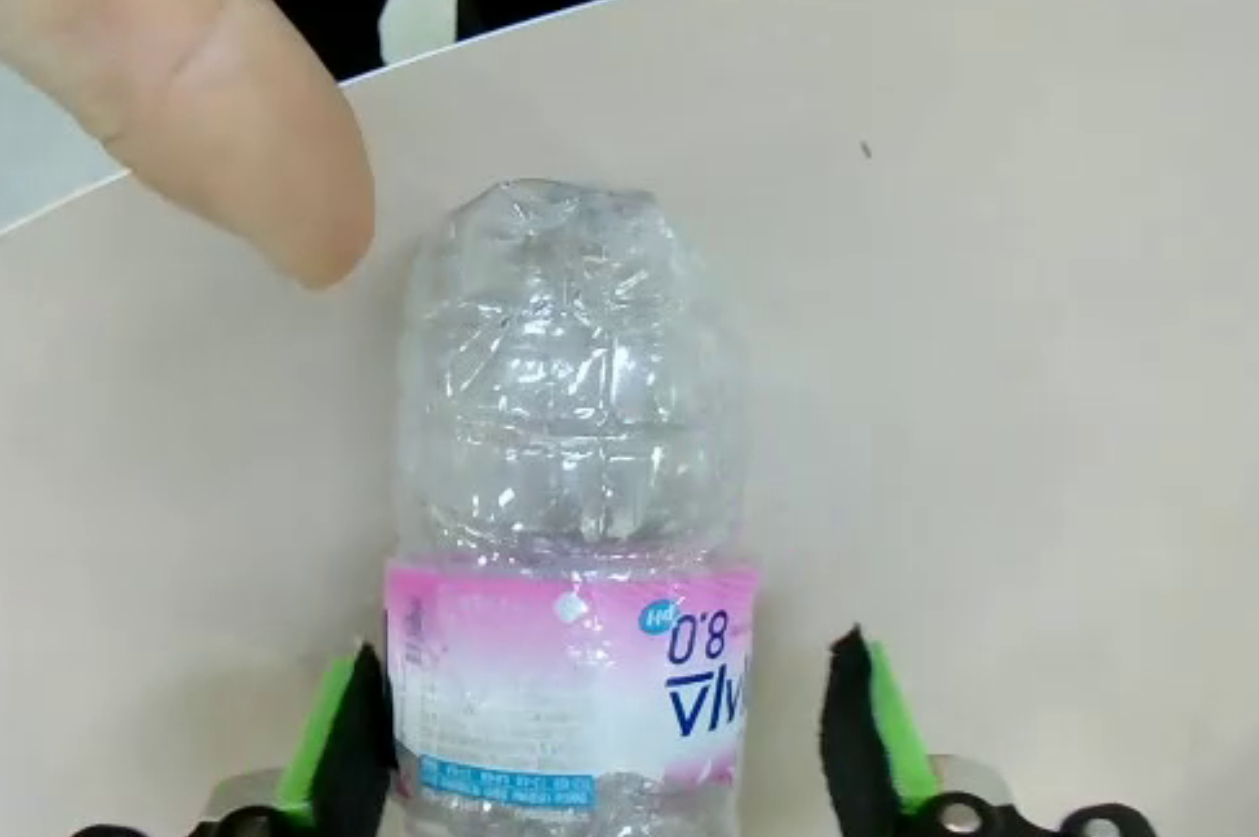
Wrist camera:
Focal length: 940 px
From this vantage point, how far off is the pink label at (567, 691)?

Estimated at 0.121 m.

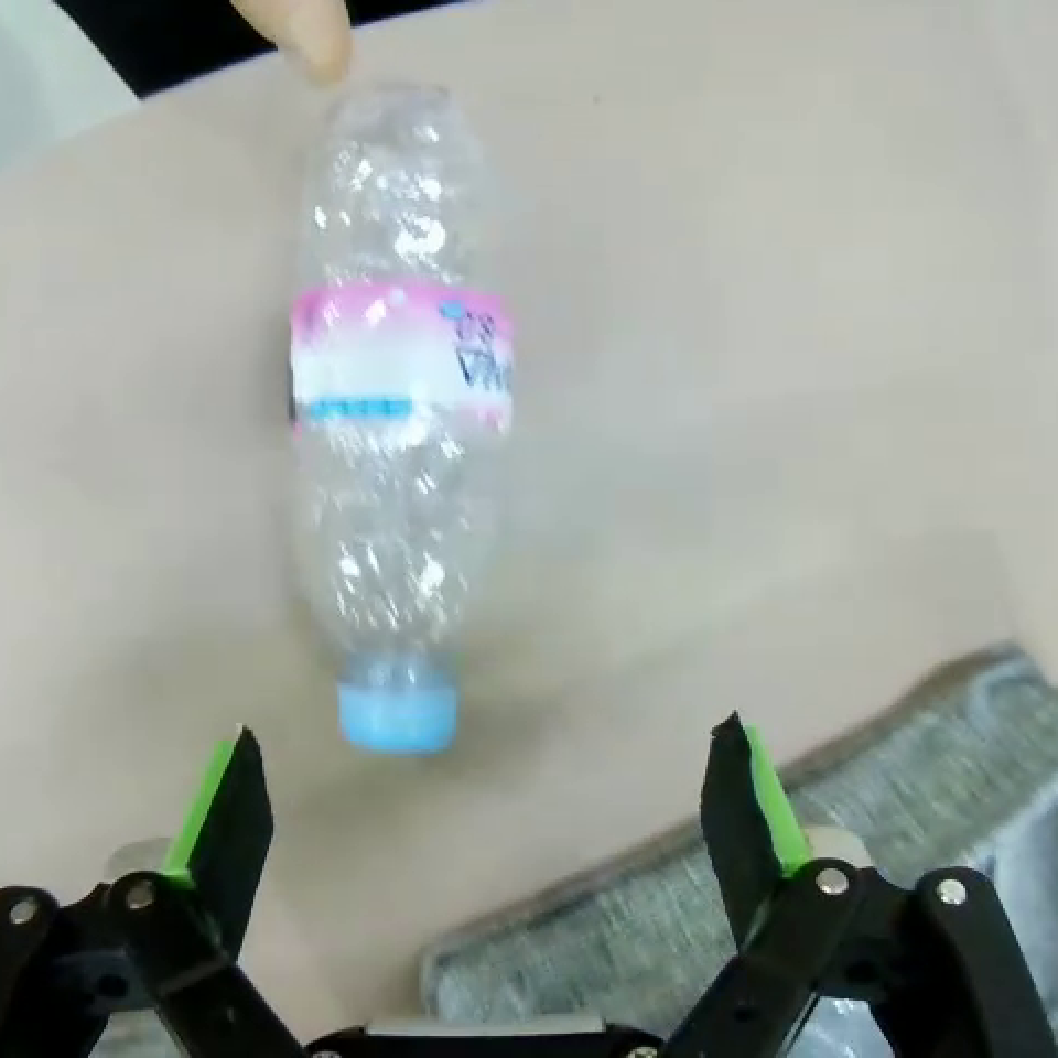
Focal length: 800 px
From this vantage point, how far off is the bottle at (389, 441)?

Estimated at 0.188 m.

